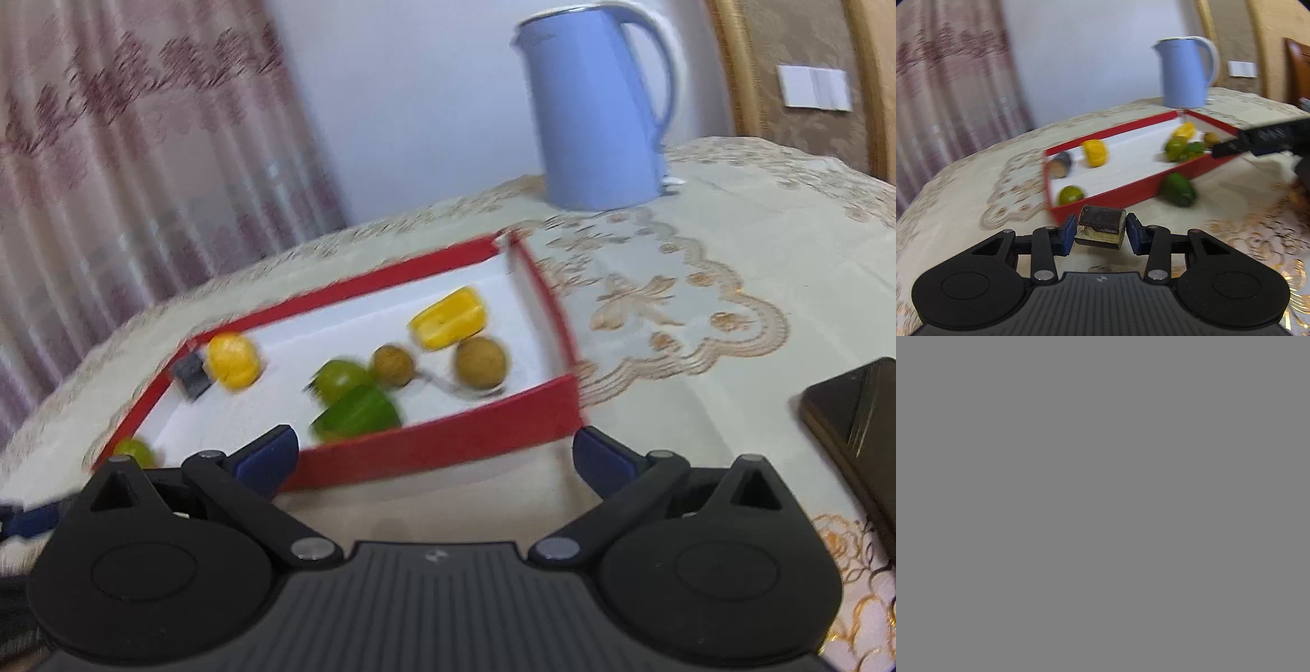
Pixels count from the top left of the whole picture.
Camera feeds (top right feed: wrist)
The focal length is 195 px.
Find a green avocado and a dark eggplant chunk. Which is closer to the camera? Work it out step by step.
Green avocado: at (1178, 190), depth ≈ 19.4 cm
Dark eggplant chunk: at (1100, 225), depth ≈ 12.8 cm
Comparison: 12.8 < 19.4
Closer: dark eggplant chunk
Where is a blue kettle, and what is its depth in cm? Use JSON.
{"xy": [1186, 74], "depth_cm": 48.6}
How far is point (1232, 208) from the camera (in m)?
0.172
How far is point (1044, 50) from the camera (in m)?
1.066
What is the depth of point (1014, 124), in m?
1.214
